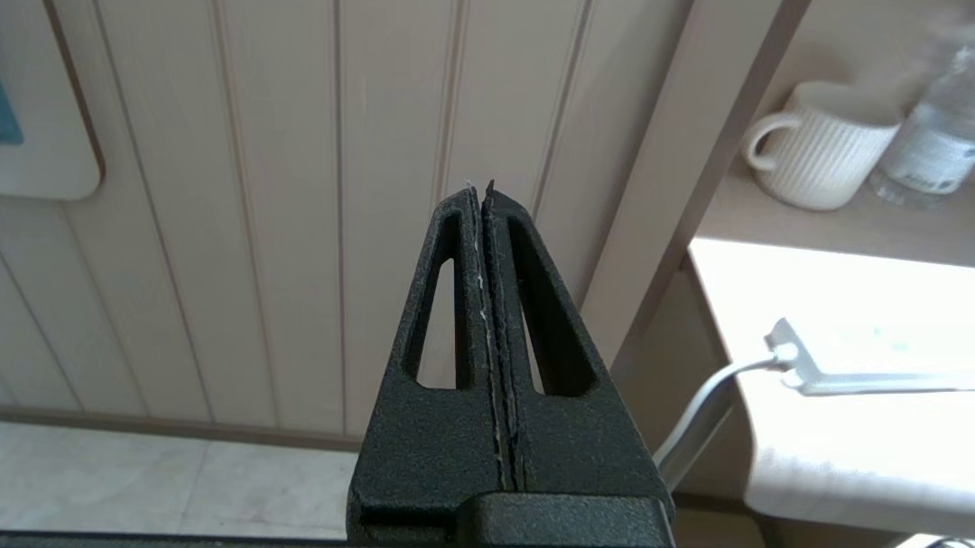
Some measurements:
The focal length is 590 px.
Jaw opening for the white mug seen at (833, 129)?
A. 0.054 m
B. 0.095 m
B
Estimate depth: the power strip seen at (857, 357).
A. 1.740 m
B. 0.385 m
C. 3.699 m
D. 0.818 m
B
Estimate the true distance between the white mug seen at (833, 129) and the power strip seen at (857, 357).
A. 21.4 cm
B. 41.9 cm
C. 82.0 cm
A
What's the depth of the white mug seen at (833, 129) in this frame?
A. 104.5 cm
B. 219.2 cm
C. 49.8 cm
C
